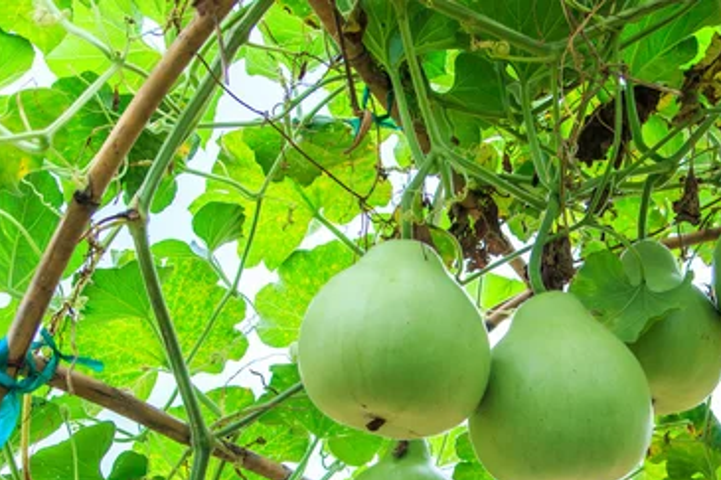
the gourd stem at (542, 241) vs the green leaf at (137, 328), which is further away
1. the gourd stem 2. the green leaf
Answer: 2. the green leaf
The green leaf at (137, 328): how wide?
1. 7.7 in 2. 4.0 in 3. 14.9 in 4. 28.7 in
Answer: 1. 7.7 in
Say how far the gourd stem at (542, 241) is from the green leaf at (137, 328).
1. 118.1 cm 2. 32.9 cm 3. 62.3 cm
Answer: 3. 62.3 cm
